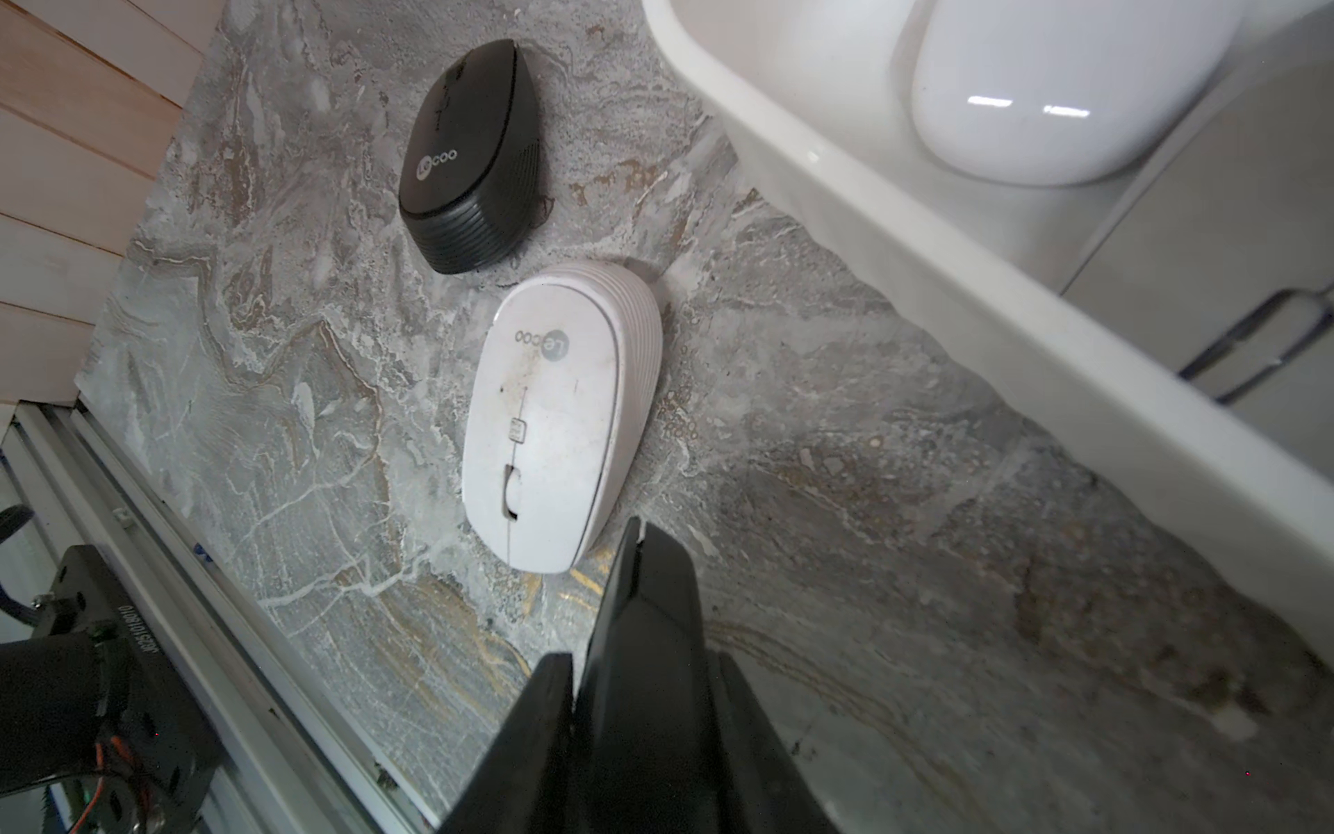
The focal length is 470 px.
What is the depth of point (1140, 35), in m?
0.106
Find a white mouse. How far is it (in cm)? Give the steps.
Location: (572, 352)
Edges: (515, 567), (597, 263)
Apparent size = √((597 - 515)² + (567 - 263)²) = 315 px
Actual size ≈ 9.5 cm
Distance = focal length × actual size / apparent size = 470 × 9.5 / 315 = 14.2 cm
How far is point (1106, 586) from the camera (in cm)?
10.4
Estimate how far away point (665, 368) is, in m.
0.158
